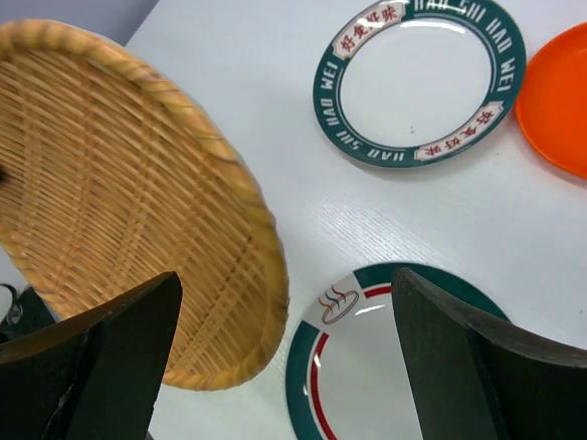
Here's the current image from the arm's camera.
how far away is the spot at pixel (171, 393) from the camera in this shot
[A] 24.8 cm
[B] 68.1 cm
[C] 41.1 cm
[C]
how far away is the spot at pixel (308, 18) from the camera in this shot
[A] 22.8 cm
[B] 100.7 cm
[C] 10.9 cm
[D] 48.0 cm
[D]
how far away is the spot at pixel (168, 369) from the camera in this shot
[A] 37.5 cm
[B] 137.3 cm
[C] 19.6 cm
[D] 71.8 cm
[C]
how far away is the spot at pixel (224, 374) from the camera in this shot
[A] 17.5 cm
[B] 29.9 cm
[A]
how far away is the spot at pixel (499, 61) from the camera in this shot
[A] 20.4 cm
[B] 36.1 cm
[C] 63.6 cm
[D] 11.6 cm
[B]
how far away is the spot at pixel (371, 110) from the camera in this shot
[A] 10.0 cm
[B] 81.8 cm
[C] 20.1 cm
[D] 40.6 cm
[D]
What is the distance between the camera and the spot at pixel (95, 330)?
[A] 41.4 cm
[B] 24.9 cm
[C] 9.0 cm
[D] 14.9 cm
[C]
